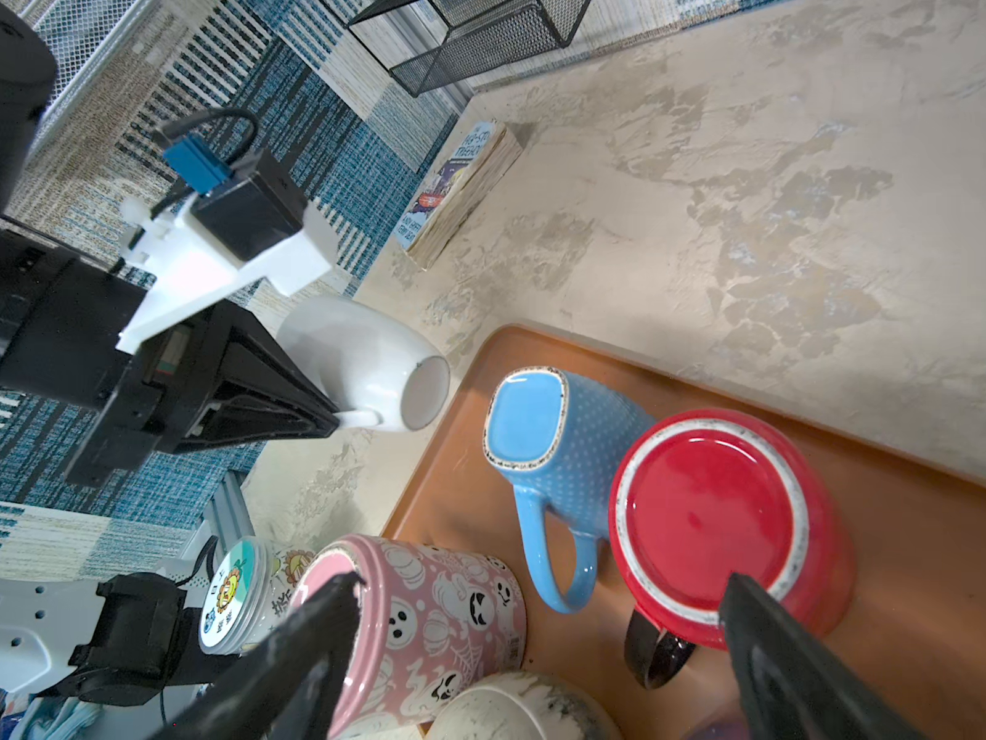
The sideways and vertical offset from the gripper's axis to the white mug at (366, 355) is 110 mm to the left and 29 mm down.
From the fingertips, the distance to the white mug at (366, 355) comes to 215 mm.
